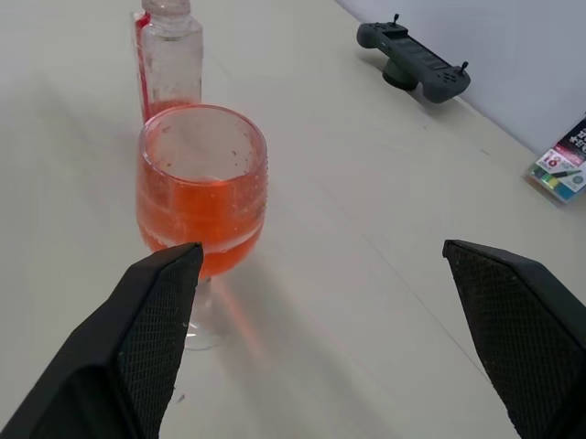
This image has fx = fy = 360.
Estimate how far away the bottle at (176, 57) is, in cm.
29.5
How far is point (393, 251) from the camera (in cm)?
37.2
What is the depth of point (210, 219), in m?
0.174
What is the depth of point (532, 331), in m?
0.067
